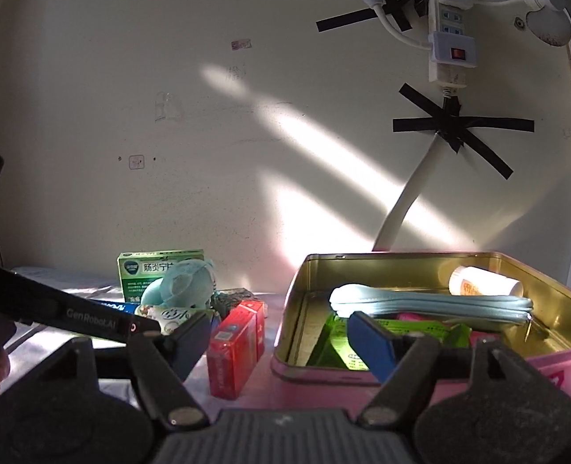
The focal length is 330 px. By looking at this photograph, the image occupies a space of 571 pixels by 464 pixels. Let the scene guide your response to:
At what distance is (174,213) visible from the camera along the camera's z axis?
51.6 centimetres

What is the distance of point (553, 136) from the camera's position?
0.372 metres

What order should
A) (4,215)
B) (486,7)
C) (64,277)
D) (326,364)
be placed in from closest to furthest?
1. (326,364)
2. (486,7)
3. (64,277)
4. (4,215)

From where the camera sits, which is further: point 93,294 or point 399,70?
point 93,294

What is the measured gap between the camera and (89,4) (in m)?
0.462

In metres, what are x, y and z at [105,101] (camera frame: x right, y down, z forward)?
(-0.326, -0.238, 0.500)

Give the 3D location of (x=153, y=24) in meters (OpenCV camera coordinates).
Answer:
(-0.226, -0.361, 0.454)

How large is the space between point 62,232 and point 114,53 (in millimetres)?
376

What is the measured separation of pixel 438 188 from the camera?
43.1 cm

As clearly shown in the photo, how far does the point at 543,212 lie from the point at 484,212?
0.113 meters

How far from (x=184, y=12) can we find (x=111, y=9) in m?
0.177

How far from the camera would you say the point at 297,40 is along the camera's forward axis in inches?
16.70

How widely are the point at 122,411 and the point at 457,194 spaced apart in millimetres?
475

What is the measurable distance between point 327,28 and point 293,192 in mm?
254

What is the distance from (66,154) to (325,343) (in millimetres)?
601

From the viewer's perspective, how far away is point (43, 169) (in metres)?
0.558

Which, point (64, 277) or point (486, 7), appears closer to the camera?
point (486, 7)

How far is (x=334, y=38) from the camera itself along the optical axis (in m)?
0.414

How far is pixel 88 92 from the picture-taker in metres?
0.502

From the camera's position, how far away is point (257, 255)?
503mm

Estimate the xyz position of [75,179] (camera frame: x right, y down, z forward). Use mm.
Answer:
(-410, -105, 545)

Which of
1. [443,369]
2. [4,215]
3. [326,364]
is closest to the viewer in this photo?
[443,369]

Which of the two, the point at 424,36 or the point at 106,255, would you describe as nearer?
the point at 424,36
